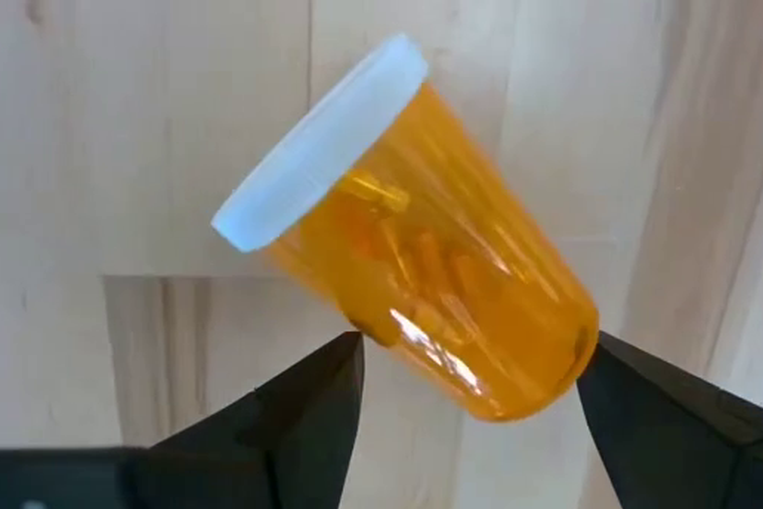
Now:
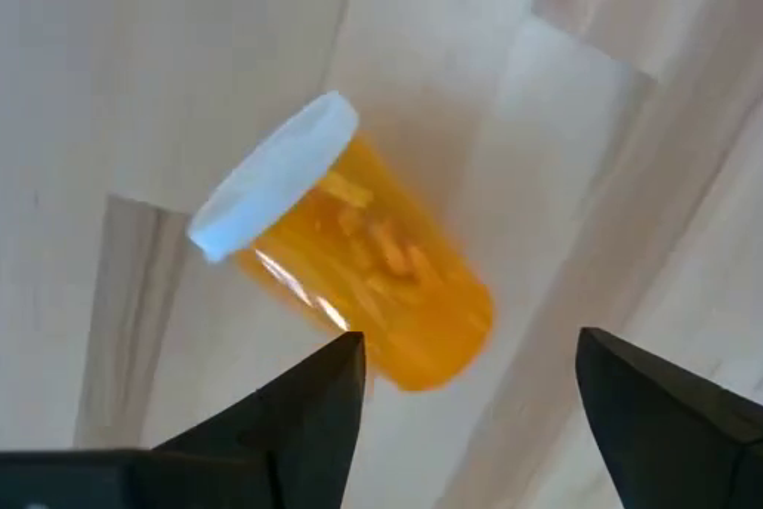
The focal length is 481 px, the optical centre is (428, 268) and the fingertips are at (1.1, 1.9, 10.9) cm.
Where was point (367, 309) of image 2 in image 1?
[426, 324]
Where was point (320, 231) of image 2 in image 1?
[359, 237]
